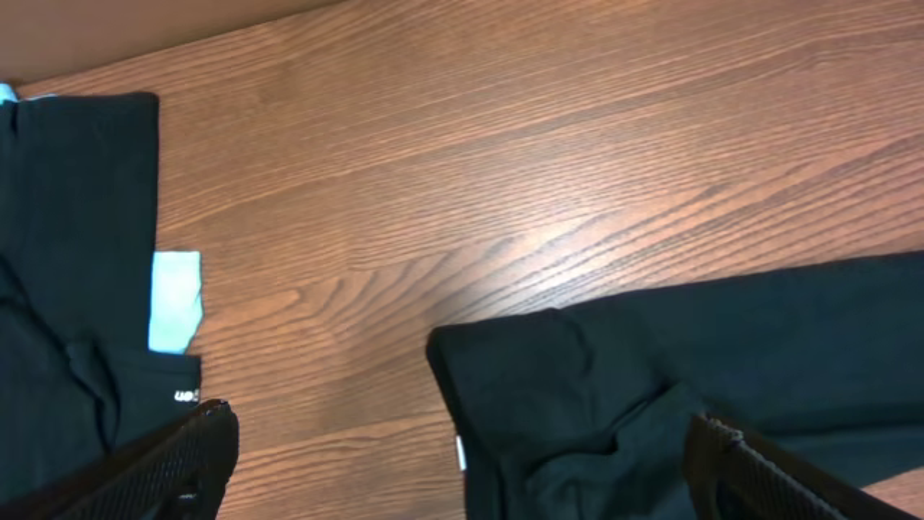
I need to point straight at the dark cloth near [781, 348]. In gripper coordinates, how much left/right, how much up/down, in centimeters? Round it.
It's 25cm right and 15cm down.
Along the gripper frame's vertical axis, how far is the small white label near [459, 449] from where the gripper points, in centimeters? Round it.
Move the gripper 23cm down.
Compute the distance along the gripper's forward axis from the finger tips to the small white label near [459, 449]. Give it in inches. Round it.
The small white label near [459, 449] is 8in ahead.
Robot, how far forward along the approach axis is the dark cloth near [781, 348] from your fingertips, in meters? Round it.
About 0.23m.
